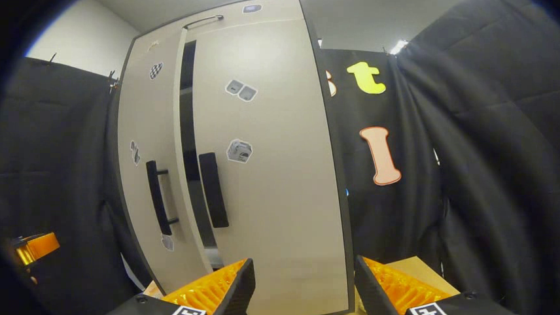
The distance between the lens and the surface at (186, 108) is 13.5 inches.
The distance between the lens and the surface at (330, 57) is 42.4 inches.
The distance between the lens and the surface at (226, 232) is 13.1 inches.
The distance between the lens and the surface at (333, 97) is 37.9 inches.
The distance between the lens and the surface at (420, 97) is 35.8 inches.
